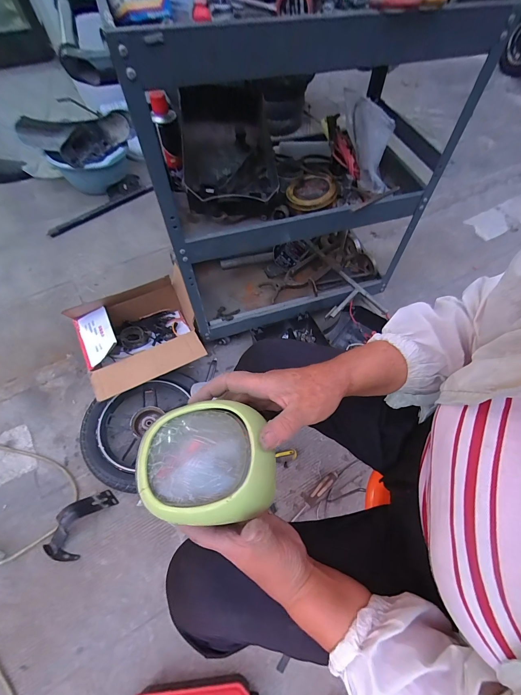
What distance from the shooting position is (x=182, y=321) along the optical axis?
1.120 metres

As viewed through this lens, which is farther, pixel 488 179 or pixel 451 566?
pixel 488 179

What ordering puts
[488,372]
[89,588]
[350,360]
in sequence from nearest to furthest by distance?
[488,372]
[350,360]
[89,588]

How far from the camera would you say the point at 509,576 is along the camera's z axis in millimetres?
162

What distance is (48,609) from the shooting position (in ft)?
2.180

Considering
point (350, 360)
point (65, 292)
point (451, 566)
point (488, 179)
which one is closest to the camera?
point (451, 566)

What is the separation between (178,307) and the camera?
44.74 inches

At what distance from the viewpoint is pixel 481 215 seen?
4.803ft

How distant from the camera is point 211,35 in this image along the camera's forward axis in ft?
1.546

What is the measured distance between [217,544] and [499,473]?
0.829ft

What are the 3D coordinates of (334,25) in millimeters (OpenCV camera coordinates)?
(109, -451, 482)

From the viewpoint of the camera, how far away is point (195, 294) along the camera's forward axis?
85.2 centimetres

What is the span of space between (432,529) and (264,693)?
2.398 feet

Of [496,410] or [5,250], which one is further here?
[5,250]

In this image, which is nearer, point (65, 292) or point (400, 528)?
point (400, 528)

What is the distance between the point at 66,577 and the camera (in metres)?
0.697

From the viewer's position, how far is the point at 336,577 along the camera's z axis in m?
0.274

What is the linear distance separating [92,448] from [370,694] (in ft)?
2.652

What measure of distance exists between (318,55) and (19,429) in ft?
3.786

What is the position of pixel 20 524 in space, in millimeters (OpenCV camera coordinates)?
(-627, 474, 768)

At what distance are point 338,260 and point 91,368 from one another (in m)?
0.860

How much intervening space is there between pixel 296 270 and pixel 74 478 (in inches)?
38.80

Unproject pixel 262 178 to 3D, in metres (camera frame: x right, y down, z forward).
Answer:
(0.013, -0.427, 0.837)
